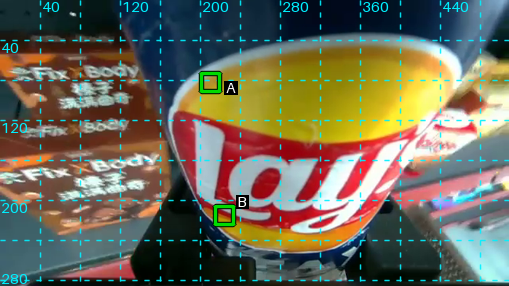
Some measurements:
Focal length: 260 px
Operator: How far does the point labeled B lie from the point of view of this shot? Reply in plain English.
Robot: Depth: 2.6 inches.
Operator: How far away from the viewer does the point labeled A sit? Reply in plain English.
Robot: It's 1.7 inches away.
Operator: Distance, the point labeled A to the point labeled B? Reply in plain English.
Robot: roughly 1.4 inches
